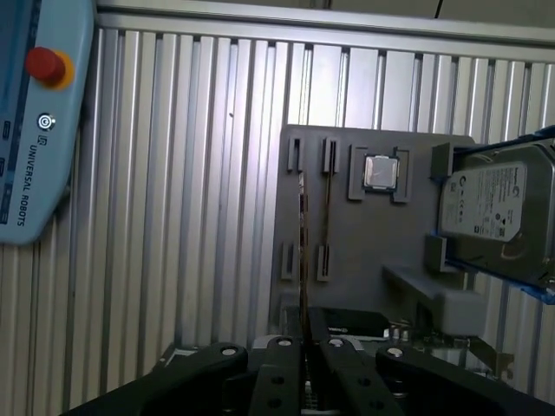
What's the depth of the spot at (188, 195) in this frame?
364 millimeters
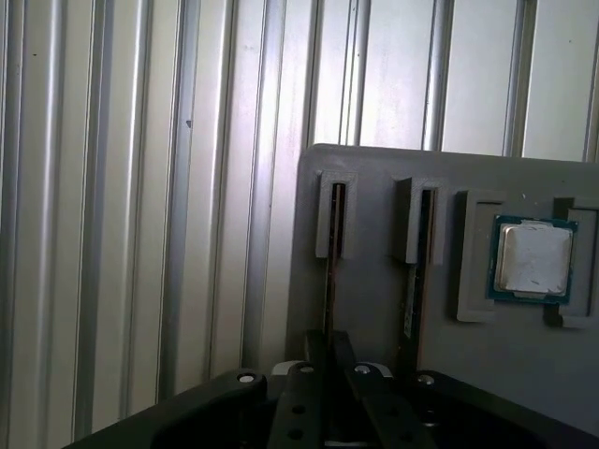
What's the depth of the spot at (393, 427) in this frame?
81 millimeters
